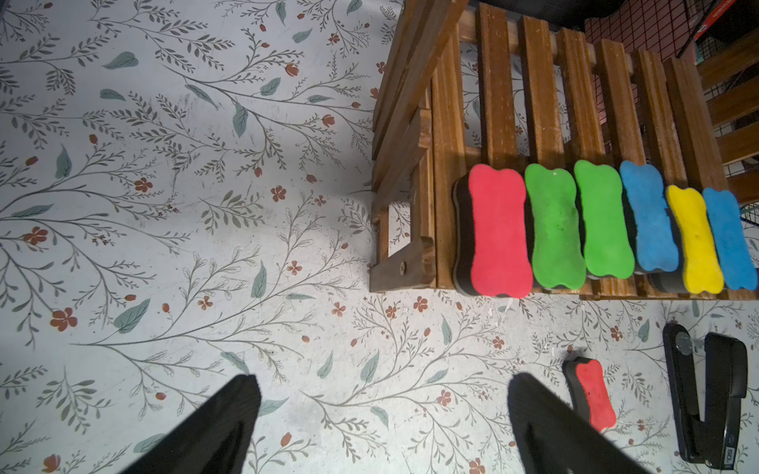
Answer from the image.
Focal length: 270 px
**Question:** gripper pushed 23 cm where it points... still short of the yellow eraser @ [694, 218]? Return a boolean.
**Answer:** false

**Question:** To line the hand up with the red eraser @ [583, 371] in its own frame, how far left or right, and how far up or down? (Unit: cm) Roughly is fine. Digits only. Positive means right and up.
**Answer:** 24, -18

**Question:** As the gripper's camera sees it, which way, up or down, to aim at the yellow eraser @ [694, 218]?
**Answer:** up

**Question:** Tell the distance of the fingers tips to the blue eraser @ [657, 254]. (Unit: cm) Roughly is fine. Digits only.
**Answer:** 20

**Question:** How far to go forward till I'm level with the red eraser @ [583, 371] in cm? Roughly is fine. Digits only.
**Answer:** 15

